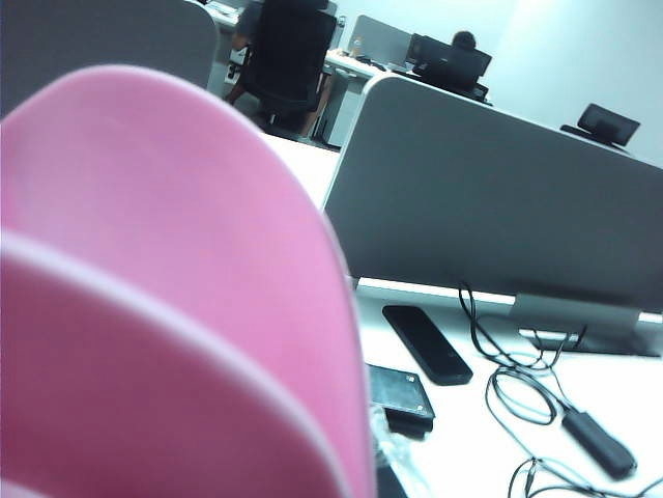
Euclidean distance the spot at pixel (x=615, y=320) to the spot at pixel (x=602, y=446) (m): 0.45
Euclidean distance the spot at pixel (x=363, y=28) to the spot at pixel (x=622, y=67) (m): 1.91
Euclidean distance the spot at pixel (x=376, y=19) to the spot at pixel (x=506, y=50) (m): 1.13
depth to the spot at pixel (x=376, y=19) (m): 3.95
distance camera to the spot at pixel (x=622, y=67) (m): 2.95
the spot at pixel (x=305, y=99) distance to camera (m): 3.03
